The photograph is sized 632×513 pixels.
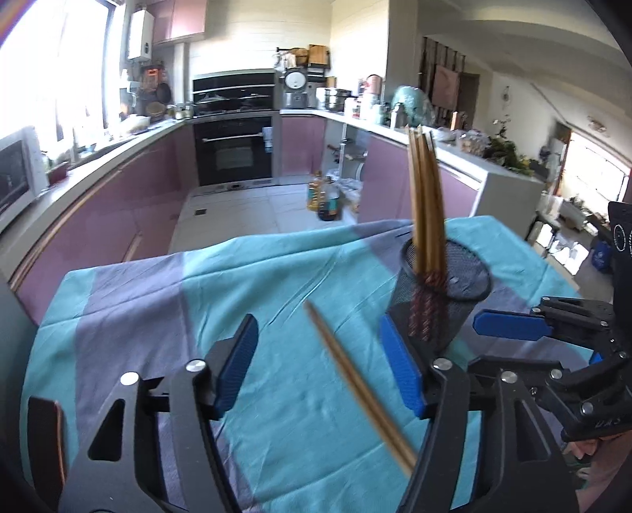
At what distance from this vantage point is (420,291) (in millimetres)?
177

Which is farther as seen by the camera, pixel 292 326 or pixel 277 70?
pixel 277 70

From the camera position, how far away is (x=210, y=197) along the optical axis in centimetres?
217.2

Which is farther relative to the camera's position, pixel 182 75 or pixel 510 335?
pixel 182 75

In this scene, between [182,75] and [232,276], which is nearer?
[232,276]

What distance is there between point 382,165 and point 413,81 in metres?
1.025

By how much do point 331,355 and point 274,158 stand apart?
7.620 feet

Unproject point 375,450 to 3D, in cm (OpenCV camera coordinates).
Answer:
(4.6, 15.6, 14.4)

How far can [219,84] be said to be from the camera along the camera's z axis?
1.896 metres

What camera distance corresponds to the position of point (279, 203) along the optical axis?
2.119 m

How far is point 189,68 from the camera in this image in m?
1.746

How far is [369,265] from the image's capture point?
1.081 feet

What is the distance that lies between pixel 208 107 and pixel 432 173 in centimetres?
241.2

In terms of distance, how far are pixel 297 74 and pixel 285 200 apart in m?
1.416

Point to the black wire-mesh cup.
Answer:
(444, 292)

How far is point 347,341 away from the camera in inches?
9.18

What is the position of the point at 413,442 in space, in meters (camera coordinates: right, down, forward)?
(0.079, 0.156, 0.147)

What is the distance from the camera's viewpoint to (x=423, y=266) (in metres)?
0.207
